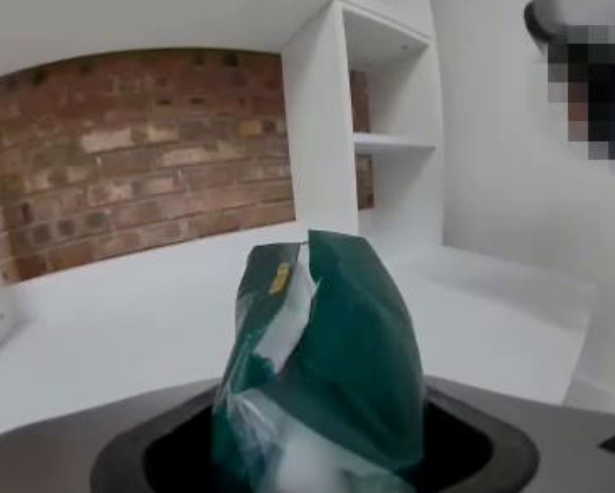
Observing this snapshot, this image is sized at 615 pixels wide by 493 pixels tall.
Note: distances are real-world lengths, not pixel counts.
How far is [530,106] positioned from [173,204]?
1015 millimetres

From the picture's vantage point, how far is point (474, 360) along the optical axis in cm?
23.5

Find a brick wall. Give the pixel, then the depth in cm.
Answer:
(135,155), 51.3 cm

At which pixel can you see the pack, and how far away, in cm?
[326, 374], 7.4 cm

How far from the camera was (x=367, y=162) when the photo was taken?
2.540 ft

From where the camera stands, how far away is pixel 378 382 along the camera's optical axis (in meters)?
0.073

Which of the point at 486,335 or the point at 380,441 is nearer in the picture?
the point at 380,441

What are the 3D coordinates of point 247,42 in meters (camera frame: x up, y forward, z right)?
(0.464, 0.482, -0.141)

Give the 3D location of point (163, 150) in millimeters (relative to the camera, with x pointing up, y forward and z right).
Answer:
(227, 542, -343)

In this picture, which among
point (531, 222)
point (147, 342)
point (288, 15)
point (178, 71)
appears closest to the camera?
point (147, 342)

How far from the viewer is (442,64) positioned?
0.704m

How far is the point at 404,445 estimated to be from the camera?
0.210 ft

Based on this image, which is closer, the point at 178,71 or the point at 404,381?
the point at 404,381

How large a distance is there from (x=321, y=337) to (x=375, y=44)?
26.16 inches

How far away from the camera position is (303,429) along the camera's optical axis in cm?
6.4

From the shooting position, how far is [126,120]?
484 millimetres

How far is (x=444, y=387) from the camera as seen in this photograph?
0.084 metres

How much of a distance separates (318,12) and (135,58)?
1.407ft

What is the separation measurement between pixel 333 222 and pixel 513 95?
2.267ft
